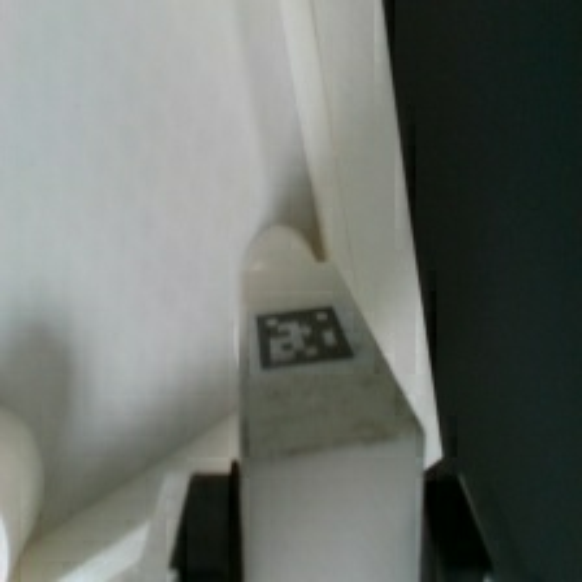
> Depth reading at point column 349, row 32? No need to be exact.
123 millimeters
> Camera-wise, point column 565, row 404 or point column 32, row 198, which is closer?
point column 32, row 198
> Who's farther from the camera here, point column 372, row 242 or point column 505, row 170?
point column 505, row 170
> Taking depth into account, what's the distance between point column 565, row 404 and point column 349, row 32? No need to be exact.
143 millimeters
